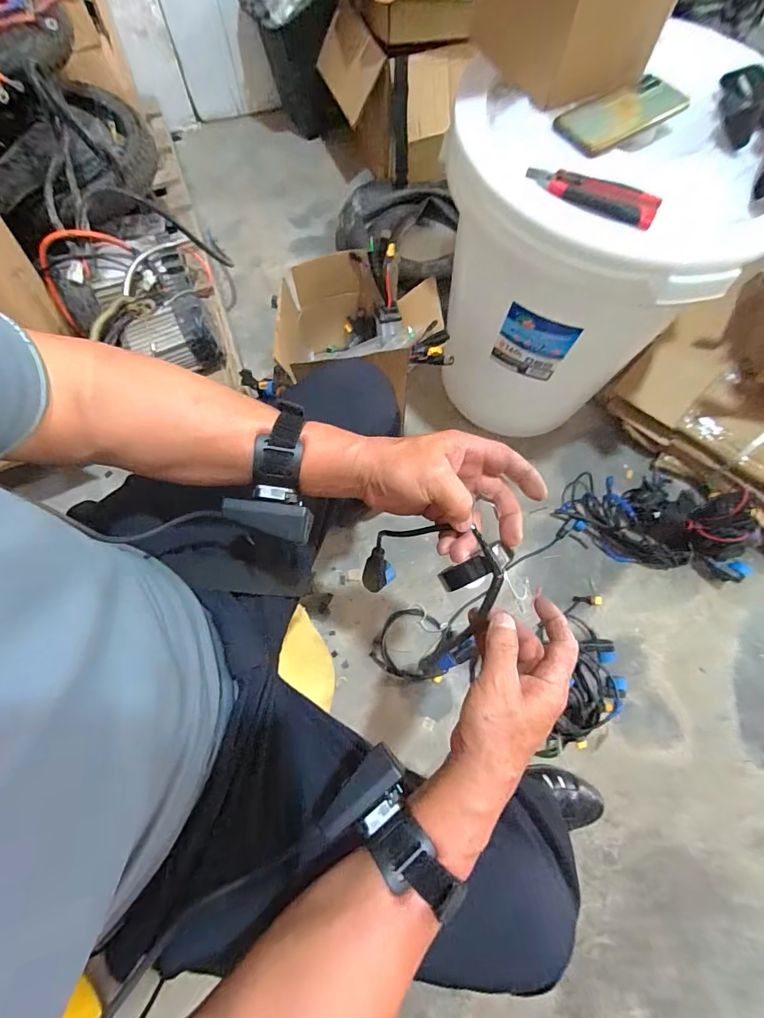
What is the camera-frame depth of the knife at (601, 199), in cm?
48.9
